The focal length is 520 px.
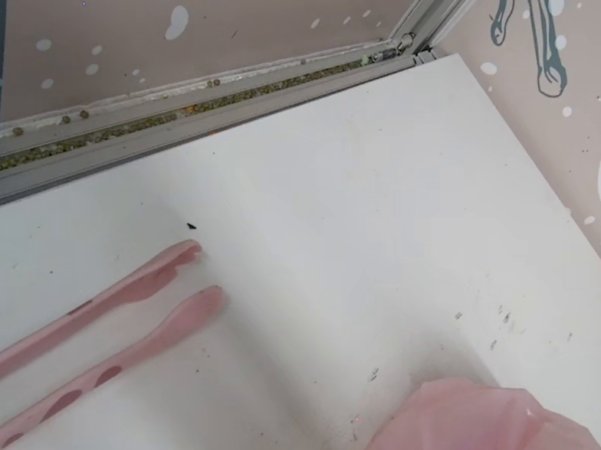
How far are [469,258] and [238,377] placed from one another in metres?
0.247

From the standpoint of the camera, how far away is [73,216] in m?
0.295

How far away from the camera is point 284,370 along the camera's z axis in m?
0.306

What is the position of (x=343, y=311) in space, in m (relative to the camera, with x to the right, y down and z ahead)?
(0.030, 0.057, 0.349)

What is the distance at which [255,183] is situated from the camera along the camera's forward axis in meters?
0.368

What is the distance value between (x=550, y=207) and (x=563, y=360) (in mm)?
185

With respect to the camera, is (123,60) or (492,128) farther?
(492,128)

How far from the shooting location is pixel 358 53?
595 mm

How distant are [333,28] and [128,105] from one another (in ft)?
0.749

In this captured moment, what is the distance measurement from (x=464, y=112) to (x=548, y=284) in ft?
0.634

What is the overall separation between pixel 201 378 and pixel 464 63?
485mm

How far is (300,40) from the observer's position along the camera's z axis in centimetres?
51.9

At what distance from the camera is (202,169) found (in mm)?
352

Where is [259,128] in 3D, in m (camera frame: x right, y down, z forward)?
(-0.027, -0.063, 0.394)

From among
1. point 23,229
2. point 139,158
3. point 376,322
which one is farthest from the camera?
point 376,322

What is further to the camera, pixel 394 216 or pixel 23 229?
pixel 394 216

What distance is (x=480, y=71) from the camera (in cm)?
61.6

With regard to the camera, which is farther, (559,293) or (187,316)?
(559,293)

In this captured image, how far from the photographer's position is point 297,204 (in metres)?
0.377

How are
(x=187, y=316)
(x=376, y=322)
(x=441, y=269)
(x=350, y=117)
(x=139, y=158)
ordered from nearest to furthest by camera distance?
(x=187, y=316) < (x=139, y=158) < (x=376, y=322) < (x=441, y=269) < (x=350, y=117)

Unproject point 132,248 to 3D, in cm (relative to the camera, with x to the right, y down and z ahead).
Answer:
(-9.1, 1.4, 30.1)

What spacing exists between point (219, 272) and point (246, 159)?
0.294 feet

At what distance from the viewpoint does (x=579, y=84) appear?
0.551 meters
